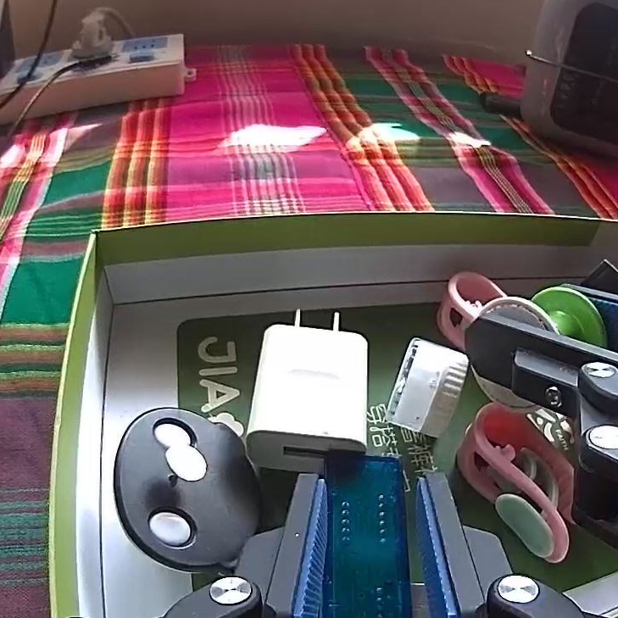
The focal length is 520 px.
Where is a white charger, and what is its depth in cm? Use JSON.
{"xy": [309, 404], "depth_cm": 14.1}
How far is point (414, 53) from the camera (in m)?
0.427
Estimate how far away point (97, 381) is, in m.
0.149
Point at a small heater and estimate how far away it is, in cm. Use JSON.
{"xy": [610, 48], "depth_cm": 27.9}
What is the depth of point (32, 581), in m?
0.114
